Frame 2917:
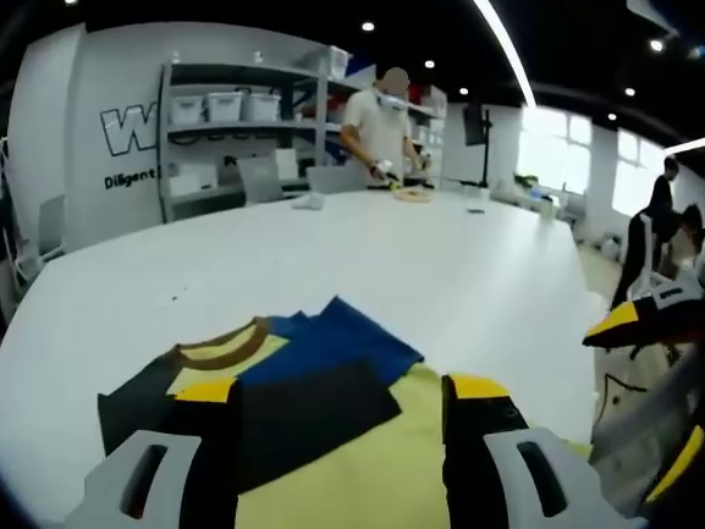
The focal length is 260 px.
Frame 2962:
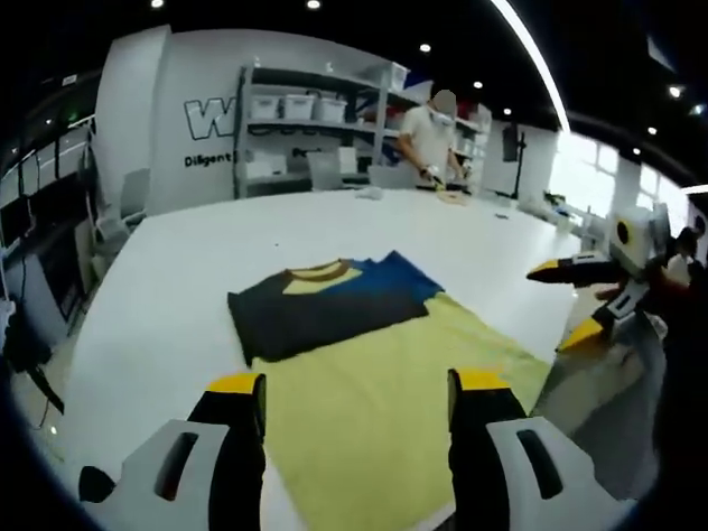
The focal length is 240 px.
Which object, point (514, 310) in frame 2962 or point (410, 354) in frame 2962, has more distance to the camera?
Seen from the camera, of point (514, 310) in frame 2962 and point (410, 354) in frame 2962 the further one is point (514, 310) in frame 2962.
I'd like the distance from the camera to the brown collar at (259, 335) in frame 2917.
From where the picture was taken, the brown collar at (259, 335) in frame 2917 is about 1 foot away.
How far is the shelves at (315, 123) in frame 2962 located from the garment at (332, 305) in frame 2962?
The distance separating the shelves at (315, 123) in frame 2962 and the garment at (332, 305) in frame 2962 is roughly 7 feet.
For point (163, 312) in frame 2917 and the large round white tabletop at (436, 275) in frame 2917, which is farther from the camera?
Given point (163, 312) in frame 2917 and the large round white tabletop at (436, 275) in frame 2917, the farther one from the lens is the large round white tabletop at (436, 275) in frame 2917.
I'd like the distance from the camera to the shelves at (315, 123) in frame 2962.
Relative to the camera, the shelves at (315, 123) in frame 2962 sits at a depth of 6 feet.
